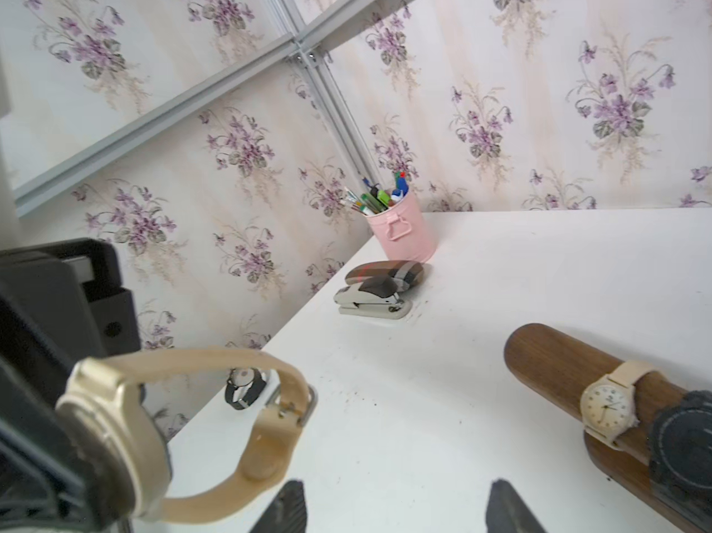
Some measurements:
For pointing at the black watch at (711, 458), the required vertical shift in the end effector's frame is down.
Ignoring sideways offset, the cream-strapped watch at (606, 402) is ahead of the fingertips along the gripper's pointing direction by 5.0 inches.
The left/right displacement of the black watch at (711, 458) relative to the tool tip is 6.6 inches to the right.
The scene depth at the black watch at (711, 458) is 7.8 inches.
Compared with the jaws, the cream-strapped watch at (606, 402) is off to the right.
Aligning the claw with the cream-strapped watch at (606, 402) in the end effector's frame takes 5.6 inches to the right and 3.4 inches down.
